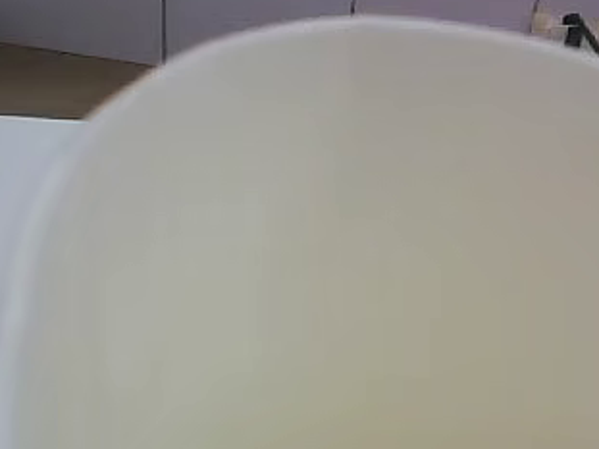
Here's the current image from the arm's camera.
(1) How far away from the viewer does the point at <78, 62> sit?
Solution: 209.4cm.
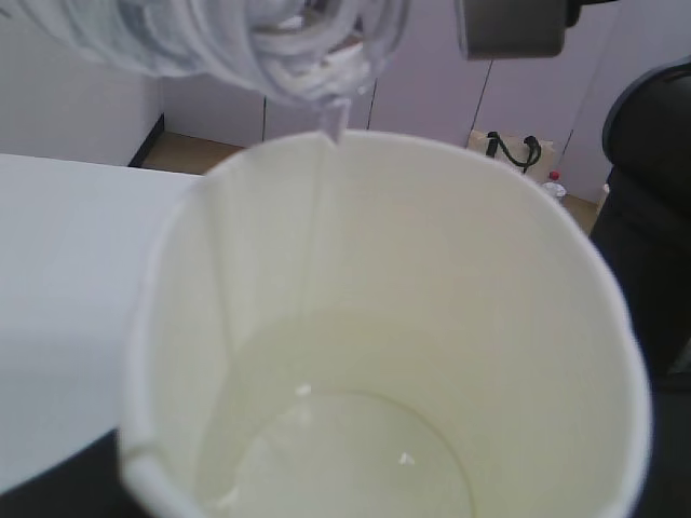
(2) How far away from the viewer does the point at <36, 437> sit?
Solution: 25.7cm.
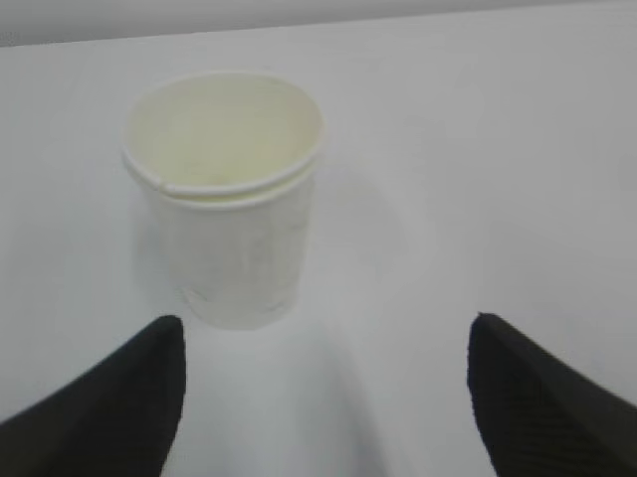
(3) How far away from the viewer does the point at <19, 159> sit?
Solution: 29.3cm.
